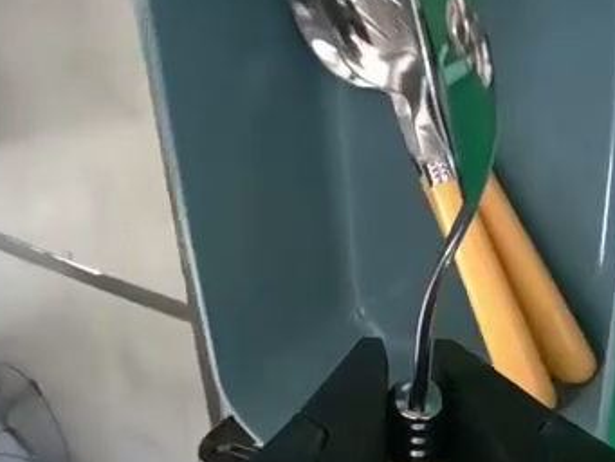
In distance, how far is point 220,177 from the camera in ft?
0.689

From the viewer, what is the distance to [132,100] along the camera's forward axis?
1653 millimetres

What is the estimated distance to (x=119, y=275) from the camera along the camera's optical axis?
199.7 centimetres

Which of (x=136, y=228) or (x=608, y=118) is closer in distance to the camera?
(x=608, y=118)

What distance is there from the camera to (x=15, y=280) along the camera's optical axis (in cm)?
248.4

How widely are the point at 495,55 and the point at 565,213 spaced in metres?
0.061

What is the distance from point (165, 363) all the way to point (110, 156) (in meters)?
0.713

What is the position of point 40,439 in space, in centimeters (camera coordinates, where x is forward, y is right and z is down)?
(292.5, -131.0, 102.9)

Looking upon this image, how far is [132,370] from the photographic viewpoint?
216.9cm

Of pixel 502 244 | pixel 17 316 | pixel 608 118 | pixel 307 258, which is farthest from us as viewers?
pixel 17 316

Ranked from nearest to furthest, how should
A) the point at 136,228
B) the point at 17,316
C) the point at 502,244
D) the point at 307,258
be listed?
the point at 502,244 → the point at 307,258 → the point at 136,228 → the point at 17,316

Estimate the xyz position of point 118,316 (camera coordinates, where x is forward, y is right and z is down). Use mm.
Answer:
(2093, -660, 303)

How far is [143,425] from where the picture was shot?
89.35 inches

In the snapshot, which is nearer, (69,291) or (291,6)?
(291,6)

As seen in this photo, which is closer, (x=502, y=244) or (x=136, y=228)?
(x=502, y=244)

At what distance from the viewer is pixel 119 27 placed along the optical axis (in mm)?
1585

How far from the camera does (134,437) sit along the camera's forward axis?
7.703 ft

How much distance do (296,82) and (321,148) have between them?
1.16 inches

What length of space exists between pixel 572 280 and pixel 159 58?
0.161 meters

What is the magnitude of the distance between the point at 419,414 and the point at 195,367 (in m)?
1.916

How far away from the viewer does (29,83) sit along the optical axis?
1.930 m

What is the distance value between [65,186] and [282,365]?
194.2 cm

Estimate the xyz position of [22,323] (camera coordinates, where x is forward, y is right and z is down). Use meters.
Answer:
(2.582, -1.216, 0.402)
